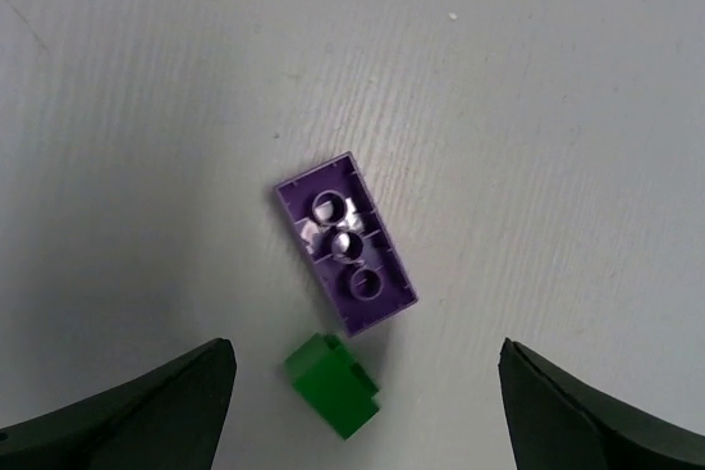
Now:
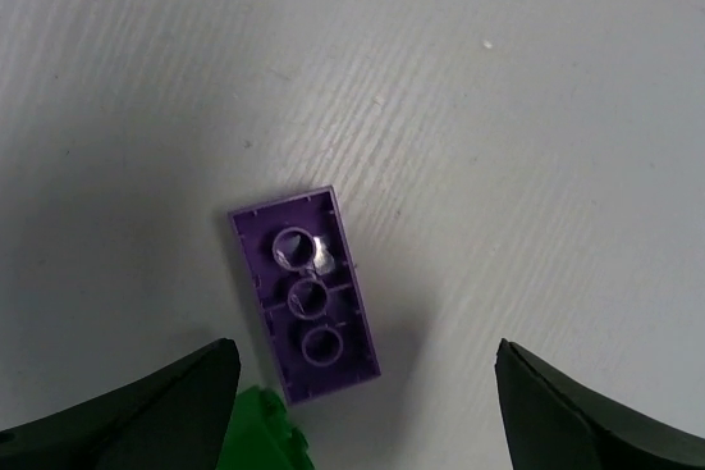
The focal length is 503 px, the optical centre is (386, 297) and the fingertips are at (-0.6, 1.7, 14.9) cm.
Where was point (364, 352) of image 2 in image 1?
[401, 284]
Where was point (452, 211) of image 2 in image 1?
[451, 160]
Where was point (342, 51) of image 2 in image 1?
[336, 46]
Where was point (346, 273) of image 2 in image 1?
[374, 221]
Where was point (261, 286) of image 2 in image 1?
[309, 243]
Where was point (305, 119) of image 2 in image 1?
[317, 107]
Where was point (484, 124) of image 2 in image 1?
[463, 83]
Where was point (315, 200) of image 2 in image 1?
[339, 165]
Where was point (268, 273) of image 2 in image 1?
[312, 231]
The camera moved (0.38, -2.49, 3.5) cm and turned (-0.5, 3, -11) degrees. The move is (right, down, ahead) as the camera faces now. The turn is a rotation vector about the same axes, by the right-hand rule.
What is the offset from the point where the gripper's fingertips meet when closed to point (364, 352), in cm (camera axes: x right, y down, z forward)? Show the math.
Match in image 1: (401, 284)
Lens distortion: small
With the camera's turn undone = (401, 284) rotated by (0.5, -3, 11) degrees = (377, 280)
Disparity in y = 280 - 352 = -72 px
Pixels from centre = 280 - 297 = -17 px
Depth = (focal length * move down - pixels from centre * move ahead) / disparity = (503 * (-2.49) - (-17) * 3.5) / (-72) = (-1252.47 - (-59.5)) / (-72) = -1192.97 / (-72) = 16.6 cm
Right of the camera = (x - centre x) * depth / focal length = (364 - 386) * 16.6 / 503 = -0.7 cm
Down from the camera = (y - centre y) * depth / focal length = (352 - 297) * 16.6 / 503 = 1.8 cm
From the fingertips = (right, down, depth) - fingertips = (-0.7, 1.8, 16.6) - (-0.6, 1.7, 14.9) = (-0.1, 0.1, 1.7) cm
Between the fingers? maybe
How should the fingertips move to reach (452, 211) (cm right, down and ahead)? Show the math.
Match in image 1: (451, 160)
Lens distortion: small
With the camera's turn undone = (451, 160) rotated by (0.5, -3, 11) degrees = (450, 169)
Disparity in y = 169 - 211 = -42 px
Pixels from centre = 169 - 297 = -128 px
Depth = (focal length * move down - pixels from centre * move ahead) / disparity = (503 * (-2.49) - (-128) * 3.5) / (-42) = (-1252.47 - (-448)) / (-42) = -804.47 / (-42) = 19.2 cm
Right of the camera = (x - centre x) * depth / focal length = (452 - 386) * 19.2 / 503 = 2.5 cm
Down from the camera = (y - centre y) * depth / focal length = (211 - 297) * 19.2 / 503 = -3.3 cm
From the fingertips = (right, down, depth) - fingertips = (2.5, -3.3, 19.2) - (-0.6, 1.7, 14.9) = (3.1, -5.0, 4.3) cm
Between the fingers? no
